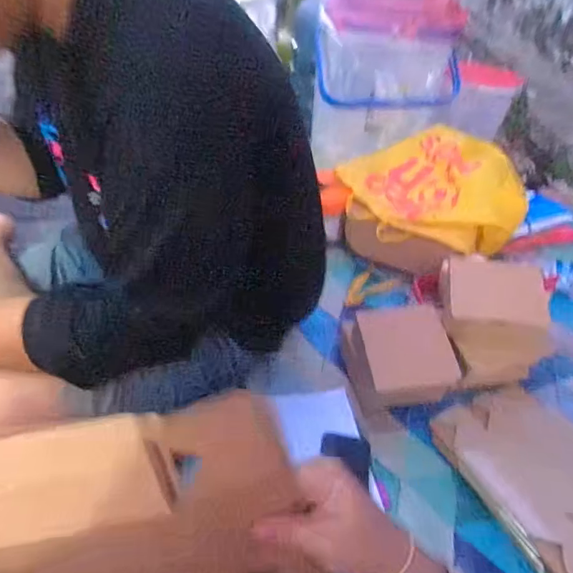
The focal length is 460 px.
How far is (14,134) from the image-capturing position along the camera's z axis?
0.65 metres

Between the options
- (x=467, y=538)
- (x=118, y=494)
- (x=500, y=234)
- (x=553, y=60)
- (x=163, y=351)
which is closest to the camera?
(x=118, y=494)

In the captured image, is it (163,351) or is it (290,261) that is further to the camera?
(290,261)

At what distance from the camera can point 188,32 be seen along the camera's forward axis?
1.795ft

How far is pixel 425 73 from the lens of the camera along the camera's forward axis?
1.04 metres

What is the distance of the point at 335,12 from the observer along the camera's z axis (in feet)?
3.31

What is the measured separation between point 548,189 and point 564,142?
6.13 inches

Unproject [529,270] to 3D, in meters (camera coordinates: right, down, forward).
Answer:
(0.403, -0.027, 0.766)

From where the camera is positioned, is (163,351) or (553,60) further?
(553,60)

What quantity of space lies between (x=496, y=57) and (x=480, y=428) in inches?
67.27

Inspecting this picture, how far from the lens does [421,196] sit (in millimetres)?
1007

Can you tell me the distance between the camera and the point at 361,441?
0.75 metres

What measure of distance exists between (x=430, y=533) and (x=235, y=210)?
0.54 metres

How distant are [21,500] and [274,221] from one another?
0.50m

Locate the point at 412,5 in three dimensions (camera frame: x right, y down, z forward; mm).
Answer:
(271, -601, 979)

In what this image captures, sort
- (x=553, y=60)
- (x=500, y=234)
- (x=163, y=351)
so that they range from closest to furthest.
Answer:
(x=163, y=351) → (x=500, y=234) → (x=553, y=60)

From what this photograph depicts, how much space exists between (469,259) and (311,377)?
376 millimetres

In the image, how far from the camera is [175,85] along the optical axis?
22.96 inches

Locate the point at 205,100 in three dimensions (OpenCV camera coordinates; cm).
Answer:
(-10.5, -24.0, 59.6)

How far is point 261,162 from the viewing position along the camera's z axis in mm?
647

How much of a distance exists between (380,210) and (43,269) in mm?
627

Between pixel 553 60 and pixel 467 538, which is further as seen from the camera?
pixel 553 60

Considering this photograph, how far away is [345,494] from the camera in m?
0.33
